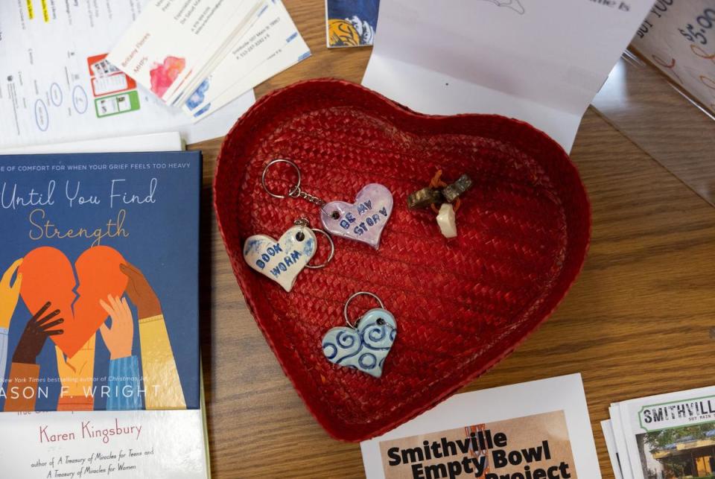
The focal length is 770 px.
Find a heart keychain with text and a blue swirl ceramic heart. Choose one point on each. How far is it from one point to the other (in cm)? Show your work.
Heart keychain with text: pixel (344, 212), depth ≈ 51.0 cm
Blue swirl ceramic heart: pixel (363, 343), depth ≈ 50.0 cm
Difference in the image plane ≈ 8.6 cm
Depth difference = 51.0 − 50.0 = 1.0 cm
Straight-line distance = √(difference in the image plane² + depth difference²) = √(8.6² + 1.0²) = 8.7 cm
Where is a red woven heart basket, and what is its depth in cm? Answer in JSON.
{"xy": [413, 252], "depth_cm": 51.6}
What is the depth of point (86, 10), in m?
0.560
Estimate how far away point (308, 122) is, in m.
0.511
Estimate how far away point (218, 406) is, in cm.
53.3
